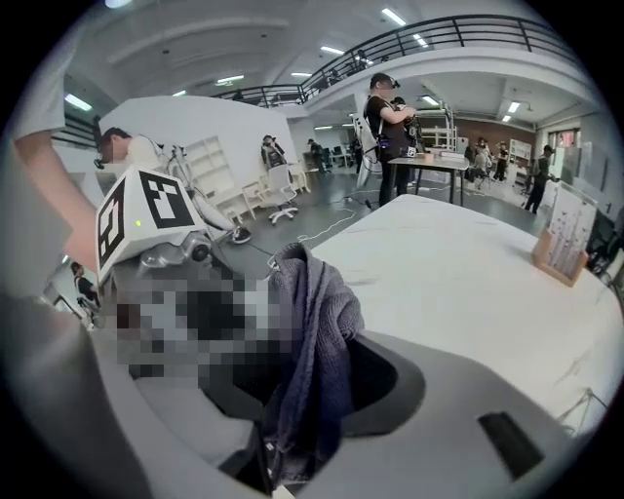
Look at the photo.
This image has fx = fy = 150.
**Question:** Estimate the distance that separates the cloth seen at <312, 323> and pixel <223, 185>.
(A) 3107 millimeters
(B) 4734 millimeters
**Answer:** (A)

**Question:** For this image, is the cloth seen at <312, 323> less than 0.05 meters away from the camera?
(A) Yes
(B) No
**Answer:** (B)

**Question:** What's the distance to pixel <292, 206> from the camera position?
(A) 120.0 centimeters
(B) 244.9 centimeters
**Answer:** (B)

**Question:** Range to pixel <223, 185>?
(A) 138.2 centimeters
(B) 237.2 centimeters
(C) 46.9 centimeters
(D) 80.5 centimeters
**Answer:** (B)

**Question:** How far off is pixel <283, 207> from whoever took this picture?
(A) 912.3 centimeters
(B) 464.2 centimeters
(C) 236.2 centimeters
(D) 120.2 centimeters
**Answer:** (C)

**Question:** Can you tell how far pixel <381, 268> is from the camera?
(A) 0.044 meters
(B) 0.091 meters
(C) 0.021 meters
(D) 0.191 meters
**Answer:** (D)

